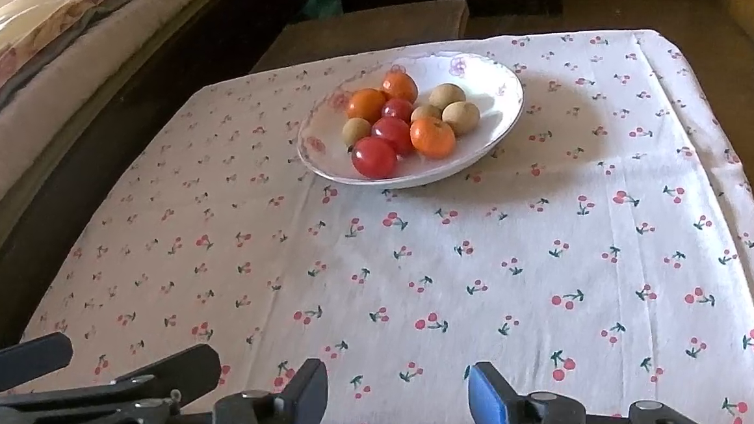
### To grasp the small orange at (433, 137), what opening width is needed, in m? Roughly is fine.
0.03 m

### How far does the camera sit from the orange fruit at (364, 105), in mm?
397 mm

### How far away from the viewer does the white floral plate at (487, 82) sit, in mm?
397 mm

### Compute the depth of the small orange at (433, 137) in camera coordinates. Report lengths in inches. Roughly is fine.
14 in

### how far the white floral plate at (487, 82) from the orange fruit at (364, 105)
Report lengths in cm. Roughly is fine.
11 cm

